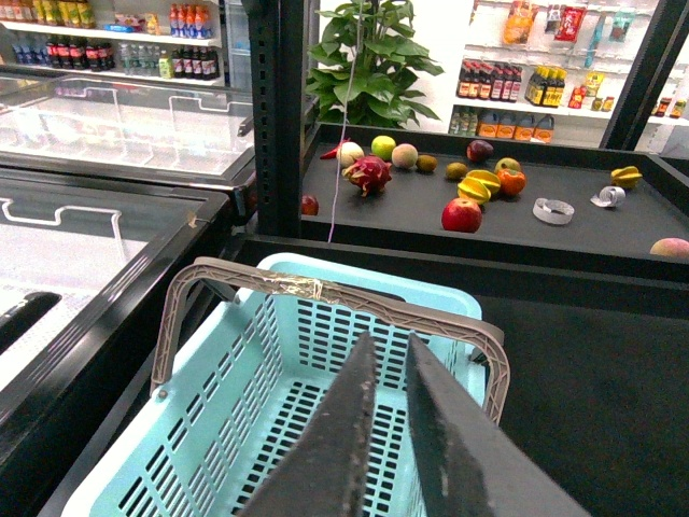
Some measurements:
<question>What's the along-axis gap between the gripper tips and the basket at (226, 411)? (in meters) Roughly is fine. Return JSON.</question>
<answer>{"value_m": 0.26}</answer>
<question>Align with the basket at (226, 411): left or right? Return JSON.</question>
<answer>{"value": "left"}</answer>
